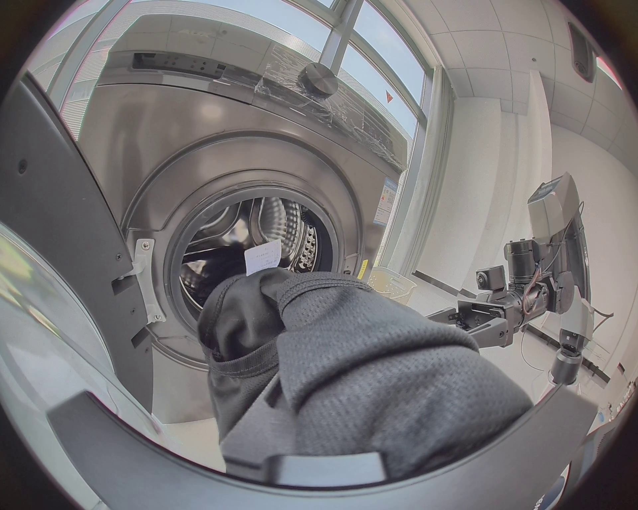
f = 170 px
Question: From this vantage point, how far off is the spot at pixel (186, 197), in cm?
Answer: 17.1 centimetres

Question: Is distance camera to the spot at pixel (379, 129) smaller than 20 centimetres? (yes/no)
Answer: no

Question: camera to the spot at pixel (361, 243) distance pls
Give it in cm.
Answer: 38.9 centimetres

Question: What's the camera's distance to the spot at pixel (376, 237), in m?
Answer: 0.412 metres

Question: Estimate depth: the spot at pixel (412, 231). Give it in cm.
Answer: 173.7 centimetres

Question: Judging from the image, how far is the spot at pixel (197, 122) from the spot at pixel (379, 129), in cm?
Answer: 31.6 centimetres

